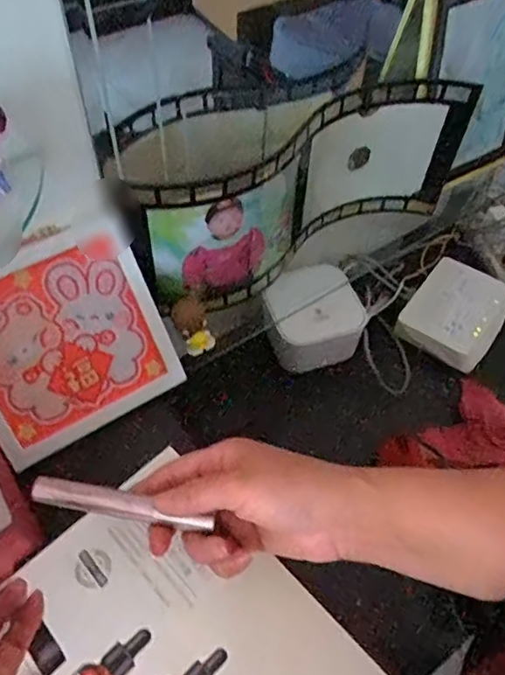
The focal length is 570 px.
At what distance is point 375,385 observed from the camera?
2.448ft

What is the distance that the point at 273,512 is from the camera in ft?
1.020

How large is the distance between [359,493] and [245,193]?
30.2 cm

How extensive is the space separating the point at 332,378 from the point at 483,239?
1.271ft

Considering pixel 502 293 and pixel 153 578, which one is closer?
pixel 153 578

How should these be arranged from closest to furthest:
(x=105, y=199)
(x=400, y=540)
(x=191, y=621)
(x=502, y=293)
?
1. (x=400, y=540)
2. (x=191, y=621)
3. (x=105, y=199)
4. (x=502, y=293)

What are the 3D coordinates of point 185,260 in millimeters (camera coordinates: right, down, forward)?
(-66, -75, 555)

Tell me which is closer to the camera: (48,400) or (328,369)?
(48,400)

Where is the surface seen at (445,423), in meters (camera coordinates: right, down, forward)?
(0.245, 0.109, 0.724)

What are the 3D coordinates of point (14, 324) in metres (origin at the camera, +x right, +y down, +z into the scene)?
(-0.209, -0.011, 0.496)

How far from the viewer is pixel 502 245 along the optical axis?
0.924 meters

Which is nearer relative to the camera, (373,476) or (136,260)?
(373,476)

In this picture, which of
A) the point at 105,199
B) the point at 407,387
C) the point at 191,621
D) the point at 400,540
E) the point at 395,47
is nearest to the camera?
the point at 400,540

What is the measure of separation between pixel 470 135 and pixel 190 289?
0.547 metres

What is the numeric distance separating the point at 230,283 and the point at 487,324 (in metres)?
0.415

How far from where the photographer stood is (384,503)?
0.307 meters

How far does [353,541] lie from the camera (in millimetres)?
313

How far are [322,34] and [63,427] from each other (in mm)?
2133

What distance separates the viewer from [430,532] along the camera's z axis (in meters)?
0.305

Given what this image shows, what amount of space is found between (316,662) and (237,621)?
5.5 cm

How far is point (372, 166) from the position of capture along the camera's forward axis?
0.717 metres

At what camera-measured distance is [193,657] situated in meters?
0.357

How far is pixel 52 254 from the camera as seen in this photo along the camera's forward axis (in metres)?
0.497
